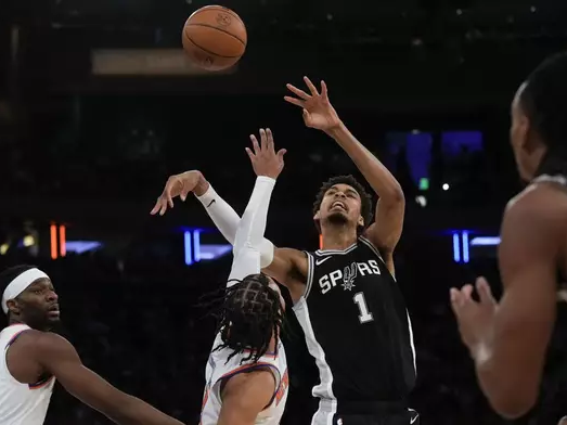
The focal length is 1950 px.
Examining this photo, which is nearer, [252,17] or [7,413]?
[7,413]

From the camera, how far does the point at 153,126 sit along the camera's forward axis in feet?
105

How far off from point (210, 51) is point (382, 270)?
99.4 inches

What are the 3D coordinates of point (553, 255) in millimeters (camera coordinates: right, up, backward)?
(544, -86, -3929)

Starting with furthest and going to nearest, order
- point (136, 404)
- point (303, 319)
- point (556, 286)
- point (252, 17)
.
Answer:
point (252, 17) → point (303, 319) → point (136, 404) → point (556, 286)

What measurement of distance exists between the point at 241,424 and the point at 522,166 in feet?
9.84

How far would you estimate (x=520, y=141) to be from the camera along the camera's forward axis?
4331 millimetres

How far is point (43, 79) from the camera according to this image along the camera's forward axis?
99.3 ft

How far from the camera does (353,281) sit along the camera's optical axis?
8700 millimetres

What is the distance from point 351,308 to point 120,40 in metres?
21.9

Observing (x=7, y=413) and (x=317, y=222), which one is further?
(x=317, y=222)

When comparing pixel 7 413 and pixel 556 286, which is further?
pixel 7 413

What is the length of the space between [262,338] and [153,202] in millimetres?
19981

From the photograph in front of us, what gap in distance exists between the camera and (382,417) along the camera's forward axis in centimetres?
826

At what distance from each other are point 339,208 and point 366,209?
2.80 ft

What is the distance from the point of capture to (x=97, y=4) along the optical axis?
3015 cm

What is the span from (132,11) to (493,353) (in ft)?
87.0

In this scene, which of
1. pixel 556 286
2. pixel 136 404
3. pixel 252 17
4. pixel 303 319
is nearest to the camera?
pixel 556 286

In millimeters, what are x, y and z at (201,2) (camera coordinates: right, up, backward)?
(-1219, 3105, -28799)

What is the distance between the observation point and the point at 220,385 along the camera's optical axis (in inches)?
299

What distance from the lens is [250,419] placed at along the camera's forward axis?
23.8 ft

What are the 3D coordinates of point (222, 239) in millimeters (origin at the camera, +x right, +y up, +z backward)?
(-940, -411, -30147)

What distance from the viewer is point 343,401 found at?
838 cm
